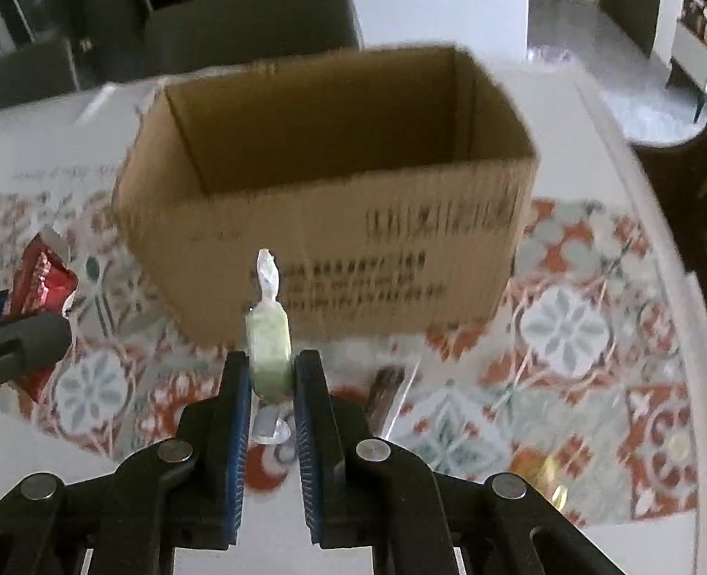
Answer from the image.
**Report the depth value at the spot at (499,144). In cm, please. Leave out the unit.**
26.1

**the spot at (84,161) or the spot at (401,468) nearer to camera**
spot at (401,468)

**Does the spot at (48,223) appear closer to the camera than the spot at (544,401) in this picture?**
nope

